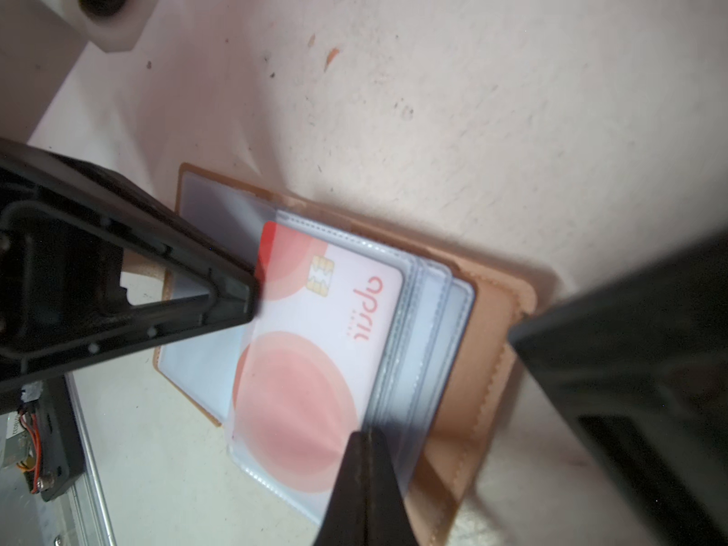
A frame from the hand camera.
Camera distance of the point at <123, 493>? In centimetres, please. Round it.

20 centimetres.

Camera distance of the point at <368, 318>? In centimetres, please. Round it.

9 centimetres.

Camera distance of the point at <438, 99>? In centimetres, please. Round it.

9 centimetres.

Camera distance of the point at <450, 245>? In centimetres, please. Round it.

9 centimetres.

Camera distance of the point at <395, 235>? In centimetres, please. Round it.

10 centimetres.

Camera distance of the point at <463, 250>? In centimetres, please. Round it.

9 centimetres.

